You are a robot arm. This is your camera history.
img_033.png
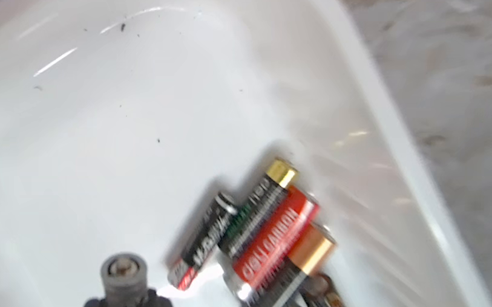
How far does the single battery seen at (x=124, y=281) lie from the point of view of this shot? Around 95mm.
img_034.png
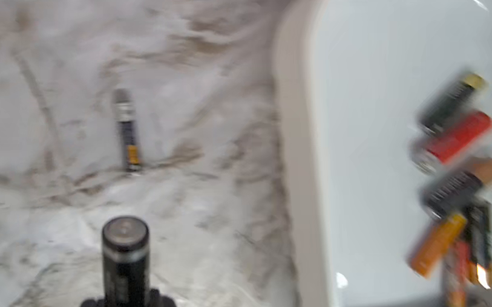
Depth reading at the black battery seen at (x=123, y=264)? I'd estimate 87mm.
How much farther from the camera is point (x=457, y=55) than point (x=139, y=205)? About 50mm further away.
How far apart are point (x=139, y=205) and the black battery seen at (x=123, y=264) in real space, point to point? That's roughly 159mm.
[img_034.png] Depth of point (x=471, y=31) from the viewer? 291mm from the camera.
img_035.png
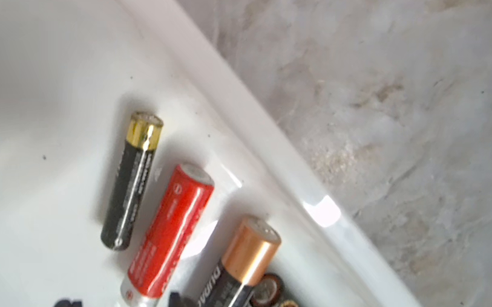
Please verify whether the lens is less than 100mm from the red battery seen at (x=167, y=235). No
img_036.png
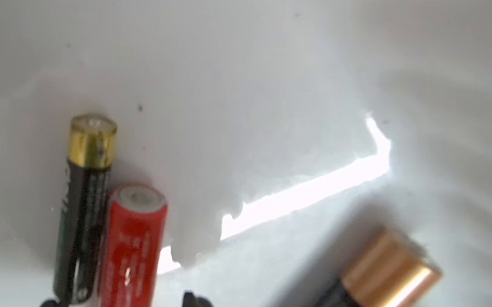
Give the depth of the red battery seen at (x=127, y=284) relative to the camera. Approximately 96mm.
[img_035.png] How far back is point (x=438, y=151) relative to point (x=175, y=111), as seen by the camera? My estimate is 33mm.
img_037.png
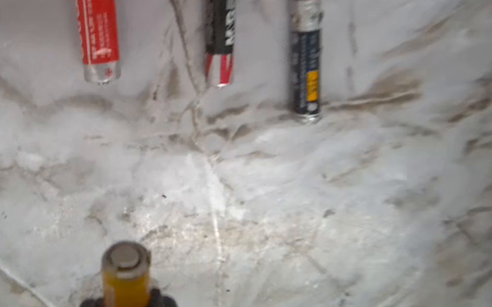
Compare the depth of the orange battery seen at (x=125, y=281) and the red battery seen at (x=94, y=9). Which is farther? Farther: the red battery
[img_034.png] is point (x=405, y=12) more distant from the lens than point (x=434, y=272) No
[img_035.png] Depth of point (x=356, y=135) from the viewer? Roughly 154mm.
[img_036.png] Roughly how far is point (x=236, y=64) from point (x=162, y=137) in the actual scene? Straight line: 23mm.
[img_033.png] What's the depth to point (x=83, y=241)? I'd estimate 172mm.
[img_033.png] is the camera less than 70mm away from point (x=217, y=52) No
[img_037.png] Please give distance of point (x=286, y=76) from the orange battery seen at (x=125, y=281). Straight line: 101mm.
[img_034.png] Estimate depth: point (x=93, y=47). That's 214mm.
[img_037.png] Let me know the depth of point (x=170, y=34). It's roughly 148mm from the lens.
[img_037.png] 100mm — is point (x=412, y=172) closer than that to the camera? No
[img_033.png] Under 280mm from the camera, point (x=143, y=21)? Yes
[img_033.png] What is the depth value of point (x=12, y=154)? It's 154mm away.
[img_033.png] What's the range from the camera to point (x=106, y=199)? About 170mm from the camera.
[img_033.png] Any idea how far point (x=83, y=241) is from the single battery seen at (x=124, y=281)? Close to 89mm.
